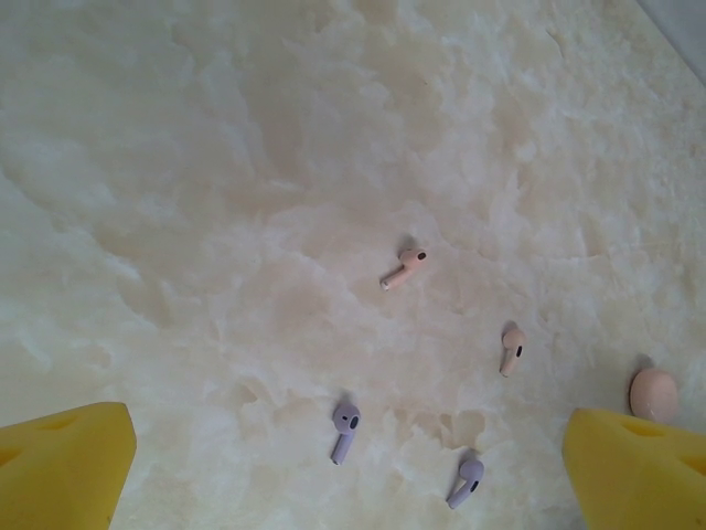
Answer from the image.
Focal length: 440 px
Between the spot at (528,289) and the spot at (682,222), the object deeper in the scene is the spot at (682,222).
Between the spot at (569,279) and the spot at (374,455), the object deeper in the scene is the spot at (569,279).
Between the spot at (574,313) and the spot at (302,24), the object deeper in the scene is the spot at (574,313).
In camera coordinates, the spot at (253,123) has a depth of 0.222 m.
